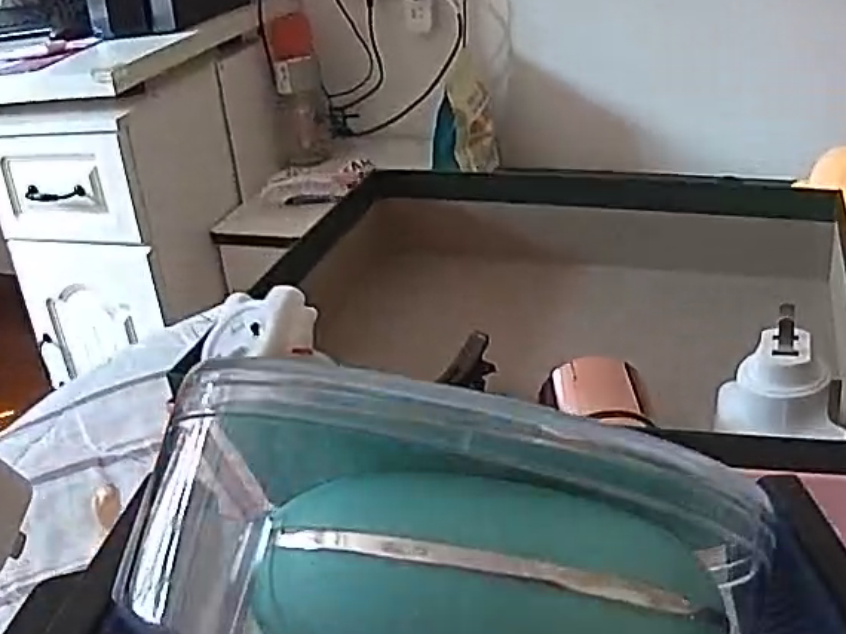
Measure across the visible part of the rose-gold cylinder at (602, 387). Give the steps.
True span ≈ 3.6 cm
Edge pixels: (550, 378), (642, 395)
Apparent span = √((642 - 550)² + (395 - 378)²) = 94 px
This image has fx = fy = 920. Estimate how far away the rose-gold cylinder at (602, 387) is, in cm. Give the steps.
Depth = focal length × true span / apparent span = 920 × 3.6 / 94 = 35.2 cm
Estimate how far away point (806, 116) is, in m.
1.41
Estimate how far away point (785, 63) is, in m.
1.39
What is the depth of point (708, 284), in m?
0.50
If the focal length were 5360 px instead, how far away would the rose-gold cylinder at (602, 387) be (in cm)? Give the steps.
Depth = focal length × true span / apparent span = 5360 × 3.6 / 94 = 205.3 cm
